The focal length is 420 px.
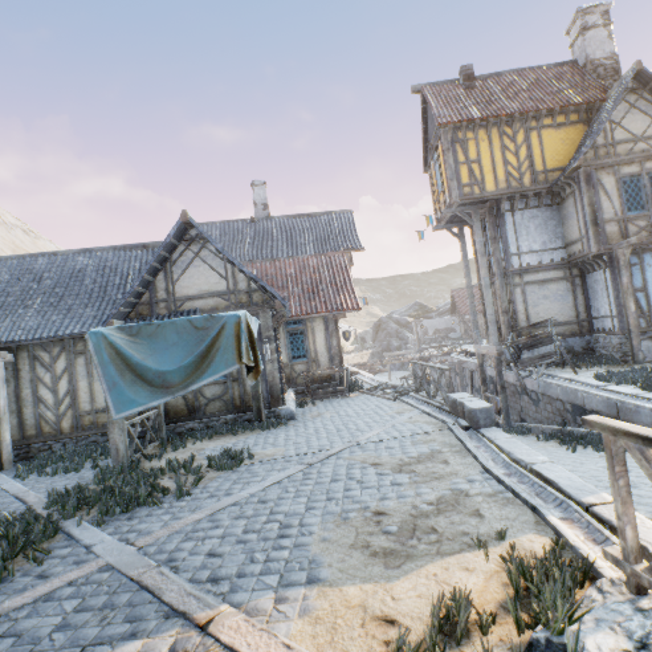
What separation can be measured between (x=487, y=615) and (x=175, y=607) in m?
2.71

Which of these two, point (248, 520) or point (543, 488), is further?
point (248, 520)

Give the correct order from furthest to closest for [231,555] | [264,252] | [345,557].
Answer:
1. [264,252]
2. [231,555]
3. [345,557]

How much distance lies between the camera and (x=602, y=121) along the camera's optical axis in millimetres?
13765

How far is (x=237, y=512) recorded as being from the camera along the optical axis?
616 cm

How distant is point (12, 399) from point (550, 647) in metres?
14.6

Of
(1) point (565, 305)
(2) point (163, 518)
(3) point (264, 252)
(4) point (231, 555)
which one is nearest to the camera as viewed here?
(4) point (231, 555)

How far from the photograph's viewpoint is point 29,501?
324 inches

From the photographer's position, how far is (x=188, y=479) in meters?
8.24

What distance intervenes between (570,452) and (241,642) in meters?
9.02

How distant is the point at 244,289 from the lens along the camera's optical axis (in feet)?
43.6

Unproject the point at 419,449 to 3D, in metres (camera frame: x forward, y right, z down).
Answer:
(7.78, 1.74, 2.28)

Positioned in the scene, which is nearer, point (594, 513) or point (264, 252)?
point (594, 513)

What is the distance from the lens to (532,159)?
52.6 ft

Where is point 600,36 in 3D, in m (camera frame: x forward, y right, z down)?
(16.99, 11.72, -12.34)

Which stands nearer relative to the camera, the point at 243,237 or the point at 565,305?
the point at 565,305

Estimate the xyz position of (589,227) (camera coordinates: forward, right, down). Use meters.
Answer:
(14.29, 9.30, -3.49)

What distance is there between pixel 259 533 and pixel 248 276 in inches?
332

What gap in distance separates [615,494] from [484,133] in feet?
54.4

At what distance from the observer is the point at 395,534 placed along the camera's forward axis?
4718 mm

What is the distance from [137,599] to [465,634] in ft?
10.2

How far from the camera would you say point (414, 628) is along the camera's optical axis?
10.5 ft

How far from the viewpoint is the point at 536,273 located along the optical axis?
1654cm
